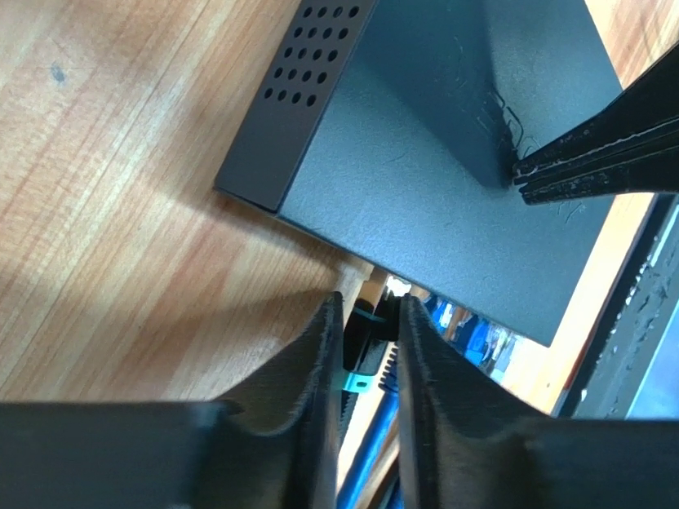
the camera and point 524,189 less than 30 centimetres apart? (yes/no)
Yes
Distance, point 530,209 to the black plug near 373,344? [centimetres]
6.9 centimetres
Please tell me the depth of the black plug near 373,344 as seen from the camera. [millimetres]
Looks like 145 millimetres.
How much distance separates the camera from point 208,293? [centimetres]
The camera is 12.7 centimetres from point 208,293.
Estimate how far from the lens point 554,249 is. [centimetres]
Its depth is about 18.7 centimetres.
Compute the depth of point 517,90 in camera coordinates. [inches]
Depth: 5.6 inches.
